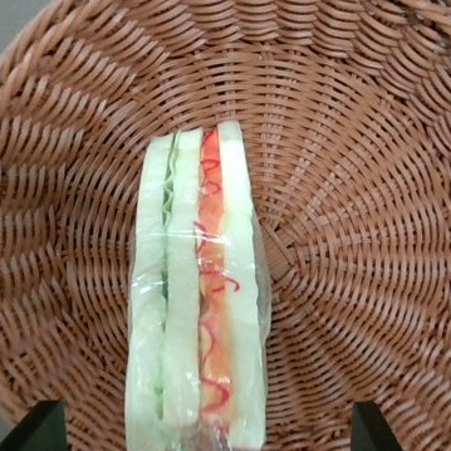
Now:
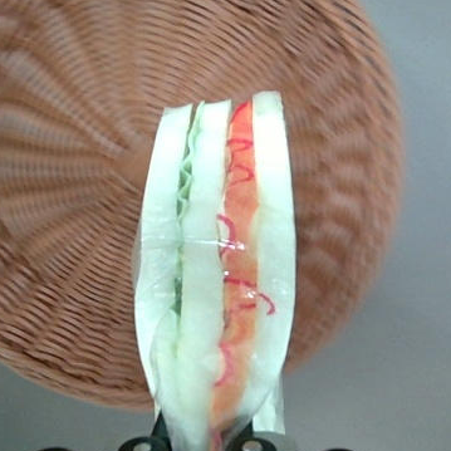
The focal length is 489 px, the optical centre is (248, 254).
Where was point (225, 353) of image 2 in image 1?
moved
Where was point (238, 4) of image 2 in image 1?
[389, 89]
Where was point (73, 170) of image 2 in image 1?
hidden
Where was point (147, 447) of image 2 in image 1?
on the gripper
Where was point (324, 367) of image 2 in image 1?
out of view
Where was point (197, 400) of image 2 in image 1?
moved
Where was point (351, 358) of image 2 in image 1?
out of view
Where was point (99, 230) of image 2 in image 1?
hidden
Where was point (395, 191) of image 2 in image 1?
out of view
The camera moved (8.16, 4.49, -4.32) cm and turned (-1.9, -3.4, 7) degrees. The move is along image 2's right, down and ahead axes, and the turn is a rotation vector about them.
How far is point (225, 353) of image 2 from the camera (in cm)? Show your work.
Match in image 1: it moved, so can't triangulate
Depth ≈ 13.6 cm
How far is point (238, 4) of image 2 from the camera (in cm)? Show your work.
Match in image 1: (389, 89)
Lens distortion: small
With the camera's turn undone = (389, 89) rotated by (1.9, 3.4, -7) degrees = (400, 49)
Parallax in x = 400 − 238 = 162 px
Pixels from centre = 400 − 248 = 152 px
Depth = (focal length × move right − pixels from centre × move ahead) / parallax = (489 × 8.16 − 152 × (-4.32)) / 162 = (3990.24 − (-656.64)) / 162 = 4646.88 / 162 = 28.7 cm
